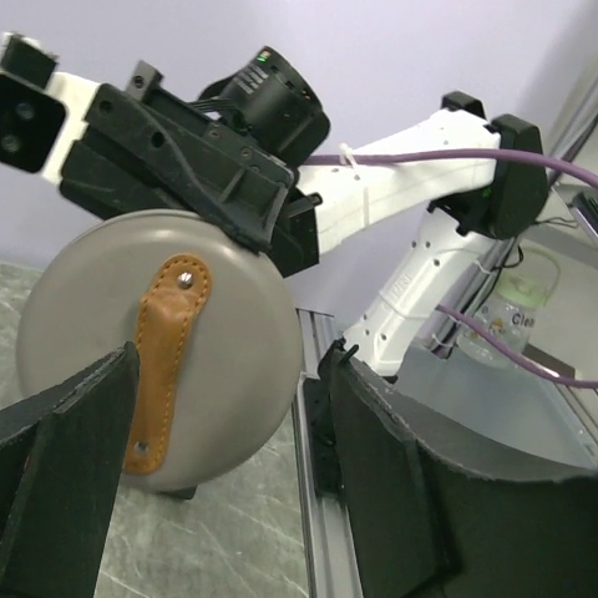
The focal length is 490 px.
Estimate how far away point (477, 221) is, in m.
0.456
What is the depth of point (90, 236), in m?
0.176
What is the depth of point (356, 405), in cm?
11.2
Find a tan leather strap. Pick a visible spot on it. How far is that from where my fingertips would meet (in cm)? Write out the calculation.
Where the fingertips would meet: pixel (233, 360), depth ≈ 14.9 cm
Tan leather strap: pixel (165, 361), depth ≈ 16.3 cm
Ahead = object depth - fingertip depth = 16.3 - 14.9 = 1.4 cm
Right of the fingertips ≈ -2.3 cm
Down from the fingertips ≈ 0.2 cm
Distance = √(ahead² + right² + down²) = √(1.4² + (-2.3)² + 0.2²) = 2.7 cm
